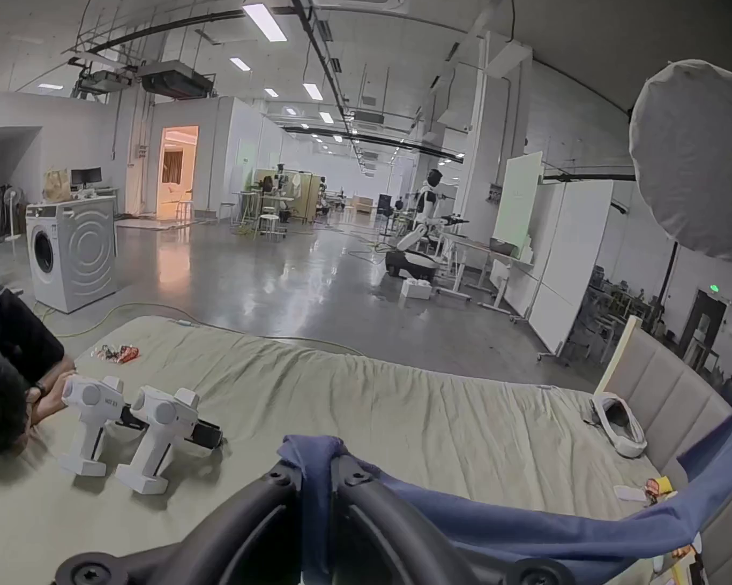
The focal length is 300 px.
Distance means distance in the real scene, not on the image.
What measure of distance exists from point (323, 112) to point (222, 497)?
298.94 inches

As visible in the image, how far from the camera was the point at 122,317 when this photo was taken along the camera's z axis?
5.604ft

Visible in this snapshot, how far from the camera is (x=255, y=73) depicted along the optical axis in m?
5.412

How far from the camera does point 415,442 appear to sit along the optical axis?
665 mm

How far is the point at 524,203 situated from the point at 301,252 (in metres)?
3.233

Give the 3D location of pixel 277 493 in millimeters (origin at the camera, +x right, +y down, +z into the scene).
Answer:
(-23, 56, 70)

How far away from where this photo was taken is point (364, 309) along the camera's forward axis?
2.869 m

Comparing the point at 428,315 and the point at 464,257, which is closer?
the point at 428,315

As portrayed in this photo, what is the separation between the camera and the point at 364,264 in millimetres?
4528

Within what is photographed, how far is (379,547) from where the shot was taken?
5.6 centimetres

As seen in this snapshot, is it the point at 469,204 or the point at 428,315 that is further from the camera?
the point at 469,204

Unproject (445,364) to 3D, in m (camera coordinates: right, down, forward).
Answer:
(0.588, 0.507, 2.138)

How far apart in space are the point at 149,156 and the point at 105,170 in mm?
1074

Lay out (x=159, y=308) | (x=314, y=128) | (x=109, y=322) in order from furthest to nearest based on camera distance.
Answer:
(x=314, y=128) > (x=159, y=308) > (x=109, y=322)

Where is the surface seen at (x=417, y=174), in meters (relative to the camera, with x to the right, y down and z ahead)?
(1.181, -2.588, 6.405)

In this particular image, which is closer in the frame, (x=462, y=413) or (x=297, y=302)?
(x=462, y=413)

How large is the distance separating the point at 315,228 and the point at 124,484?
6539 mm

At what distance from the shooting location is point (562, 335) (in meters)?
2.556

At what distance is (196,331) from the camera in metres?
0.925

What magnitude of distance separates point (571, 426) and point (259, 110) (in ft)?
26.022

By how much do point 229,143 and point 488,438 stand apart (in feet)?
22.505

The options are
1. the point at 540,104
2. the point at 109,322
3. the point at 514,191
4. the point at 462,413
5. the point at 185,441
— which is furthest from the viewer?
the point at 540,104

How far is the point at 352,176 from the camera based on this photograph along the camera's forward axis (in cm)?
662.6
